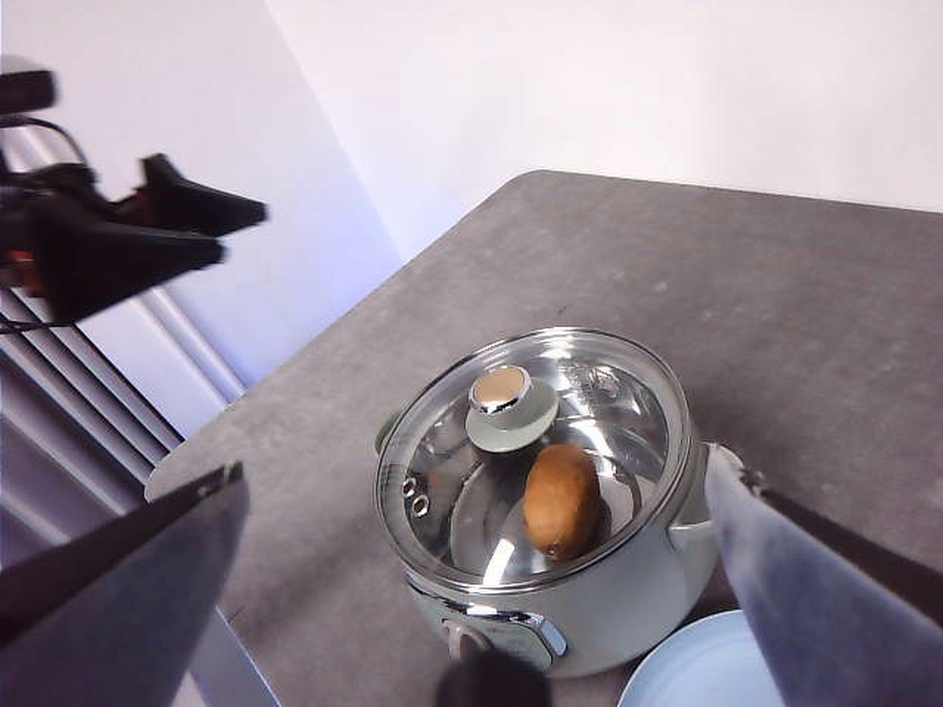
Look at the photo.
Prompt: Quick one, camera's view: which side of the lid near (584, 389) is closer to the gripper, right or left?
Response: Left

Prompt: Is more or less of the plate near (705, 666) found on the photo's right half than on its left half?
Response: More

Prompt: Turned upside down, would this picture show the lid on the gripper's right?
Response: No

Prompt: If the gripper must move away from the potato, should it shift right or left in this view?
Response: Left

